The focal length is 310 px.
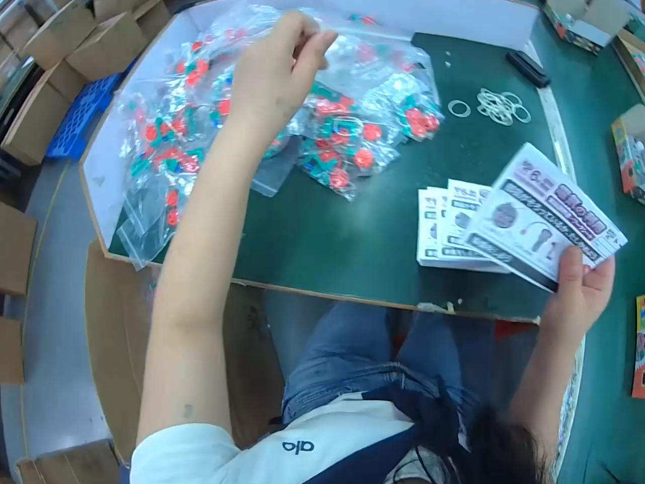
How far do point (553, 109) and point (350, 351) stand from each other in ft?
2.037

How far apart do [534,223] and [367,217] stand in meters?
0.255

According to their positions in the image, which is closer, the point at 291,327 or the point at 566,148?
the point at 566,148

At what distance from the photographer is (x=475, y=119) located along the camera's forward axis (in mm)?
445

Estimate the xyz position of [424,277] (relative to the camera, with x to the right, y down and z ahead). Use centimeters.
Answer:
(13.3, 4.5, 38.6)

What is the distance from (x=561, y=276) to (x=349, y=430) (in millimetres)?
227

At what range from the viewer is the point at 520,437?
0.779 ft

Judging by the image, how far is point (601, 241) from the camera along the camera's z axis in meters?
0.170

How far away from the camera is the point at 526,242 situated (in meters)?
0.203

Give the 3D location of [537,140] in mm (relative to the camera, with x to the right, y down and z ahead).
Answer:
(369, -183, 418)

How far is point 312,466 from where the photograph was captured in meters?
0.189

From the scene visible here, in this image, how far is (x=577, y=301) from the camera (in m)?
0.192

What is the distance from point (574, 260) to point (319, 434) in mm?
261

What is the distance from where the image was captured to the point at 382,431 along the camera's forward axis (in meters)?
0.230

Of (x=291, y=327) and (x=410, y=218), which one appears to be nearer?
(x=410, y=218)

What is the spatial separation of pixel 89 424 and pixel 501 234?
1.919 meters

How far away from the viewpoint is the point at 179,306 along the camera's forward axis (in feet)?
0.796

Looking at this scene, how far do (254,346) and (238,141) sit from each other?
2.620 feet

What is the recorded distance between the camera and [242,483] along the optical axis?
0.512 feet

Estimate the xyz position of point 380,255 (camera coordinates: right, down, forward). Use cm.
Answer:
(7.9, 1.9, 41.7)
